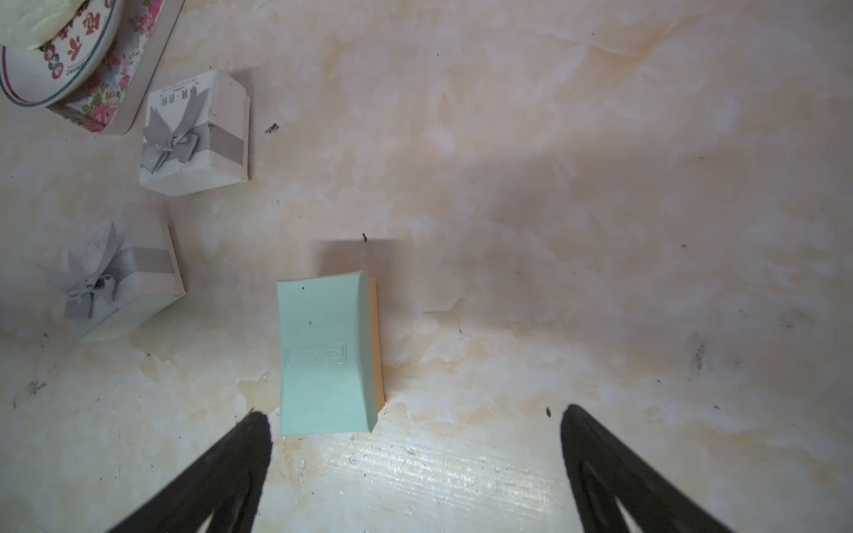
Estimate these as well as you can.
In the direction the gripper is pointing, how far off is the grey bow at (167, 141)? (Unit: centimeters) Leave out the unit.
16.6
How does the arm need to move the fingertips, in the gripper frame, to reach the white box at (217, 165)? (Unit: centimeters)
14.3 left; 4.7 up; 15.3 forward
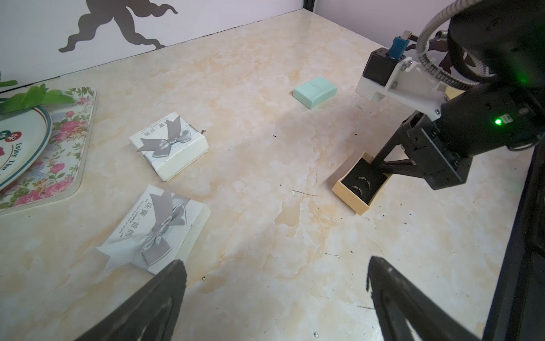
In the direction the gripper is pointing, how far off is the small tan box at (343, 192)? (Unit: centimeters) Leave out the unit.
15.2
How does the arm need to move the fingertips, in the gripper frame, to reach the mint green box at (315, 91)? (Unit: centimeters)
8.1 right; 3.5 up; 33.7 forward
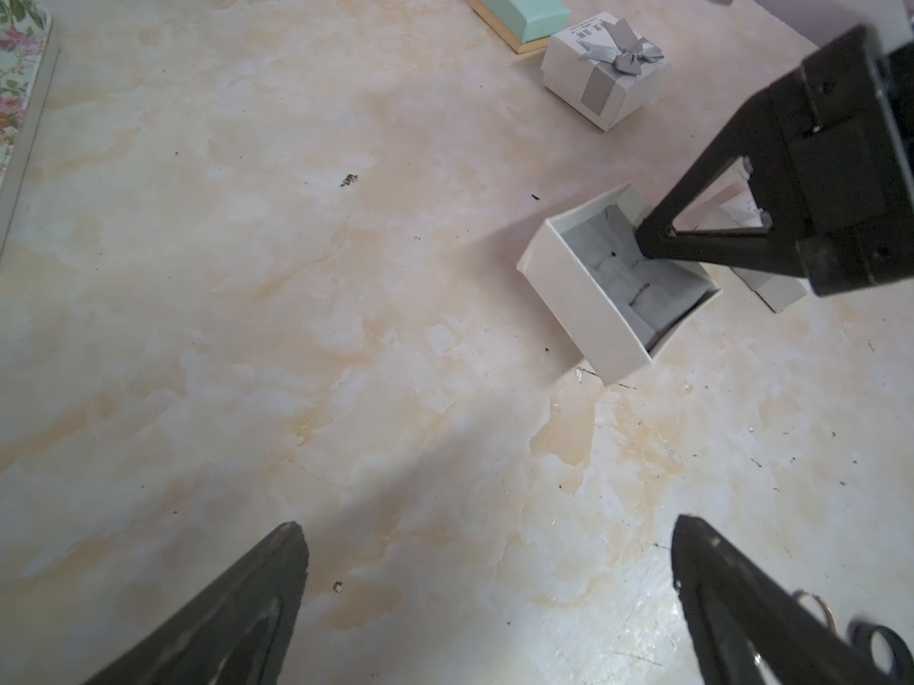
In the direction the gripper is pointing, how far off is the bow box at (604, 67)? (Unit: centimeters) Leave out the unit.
26.9
